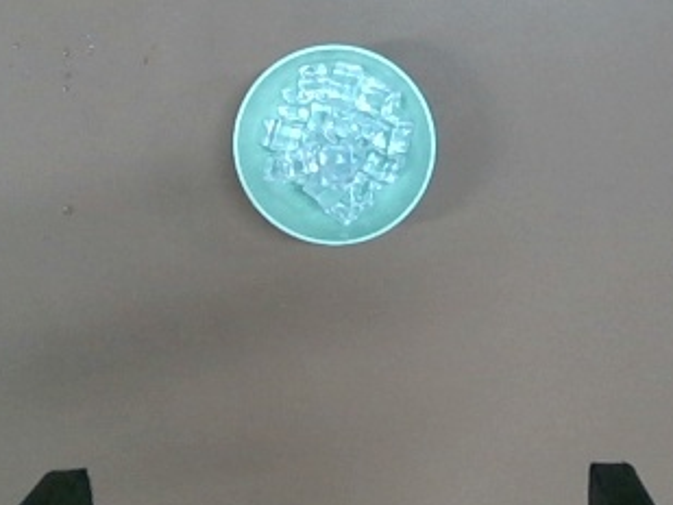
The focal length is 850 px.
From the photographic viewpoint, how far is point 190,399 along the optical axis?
0.66 meters

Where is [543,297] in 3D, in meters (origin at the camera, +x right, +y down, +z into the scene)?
(0.155, 0.033, 0.624)

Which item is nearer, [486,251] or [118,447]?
[486,251]

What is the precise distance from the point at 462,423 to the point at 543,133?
0.23 m

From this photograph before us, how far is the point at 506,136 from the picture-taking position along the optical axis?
0.60 meters

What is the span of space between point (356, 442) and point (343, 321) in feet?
0.32

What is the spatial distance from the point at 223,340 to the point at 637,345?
311mm

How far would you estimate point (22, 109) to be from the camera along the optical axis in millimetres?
612

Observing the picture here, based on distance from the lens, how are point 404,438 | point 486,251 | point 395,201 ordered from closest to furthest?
point 395,201 < point 486,251 < point 404,438

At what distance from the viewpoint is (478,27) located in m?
0.58

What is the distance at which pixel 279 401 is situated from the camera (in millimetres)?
657

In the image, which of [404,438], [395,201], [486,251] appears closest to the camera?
[395,201]

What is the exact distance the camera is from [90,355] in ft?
2.15

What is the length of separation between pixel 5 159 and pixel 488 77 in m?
0.35

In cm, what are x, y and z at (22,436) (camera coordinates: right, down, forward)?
(-23.8, 13.9, 67.7)

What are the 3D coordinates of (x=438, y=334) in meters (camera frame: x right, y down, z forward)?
(0.078, 0.060, 0.636)

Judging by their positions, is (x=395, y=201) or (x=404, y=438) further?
(x=404, y=438)

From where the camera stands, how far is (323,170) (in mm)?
582

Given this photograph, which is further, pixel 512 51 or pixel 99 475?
pixel 99 475

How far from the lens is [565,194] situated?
1.982ft

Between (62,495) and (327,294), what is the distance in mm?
490

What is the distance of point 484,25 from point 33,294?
38.6 centimetres

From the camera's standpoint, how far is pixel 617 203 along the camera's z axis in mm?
604
